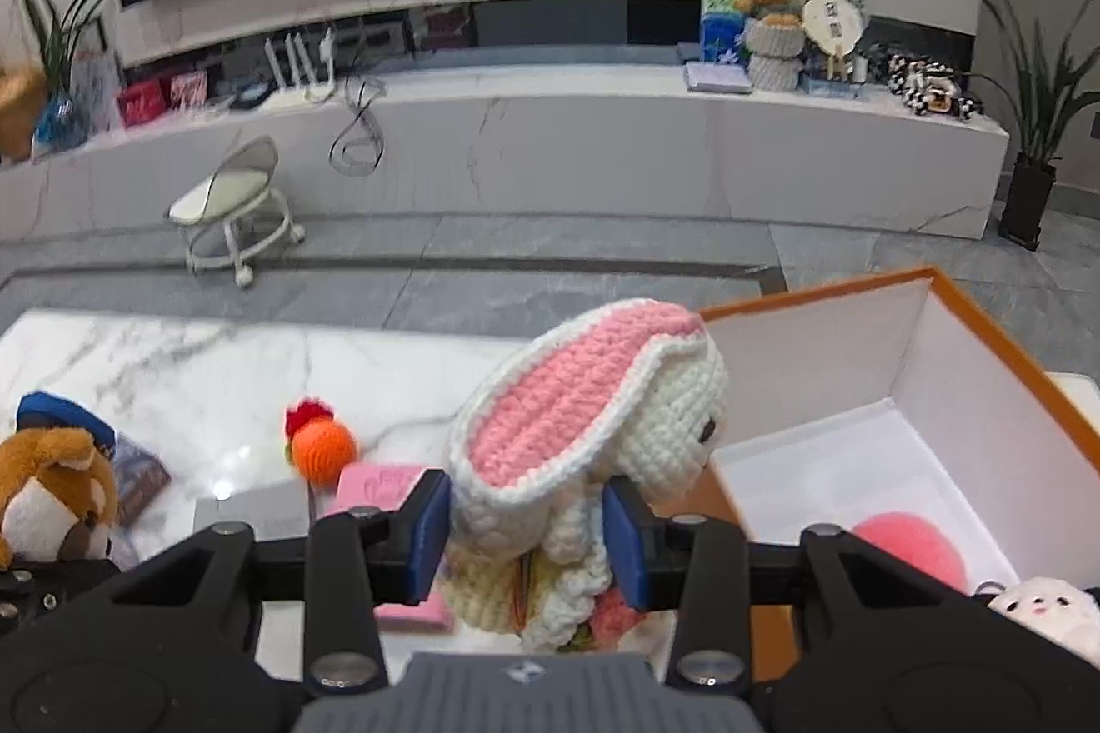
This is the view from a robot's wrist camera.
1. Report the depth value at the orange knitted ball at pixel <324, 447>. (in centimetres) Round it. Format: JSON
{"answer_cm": 37}
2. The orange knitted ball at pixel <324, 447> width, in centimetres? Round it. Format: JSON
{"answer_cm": 4}
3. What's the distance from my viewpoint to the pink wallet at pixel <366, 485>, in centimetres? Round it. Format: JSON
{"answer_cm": 36}
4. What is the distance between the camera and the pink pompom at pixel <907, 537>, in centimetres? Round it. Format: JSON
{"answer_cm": 25}
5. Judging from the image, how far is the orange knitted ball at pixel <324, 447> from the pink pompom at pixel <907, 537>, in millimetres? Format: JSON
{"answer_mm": 333}
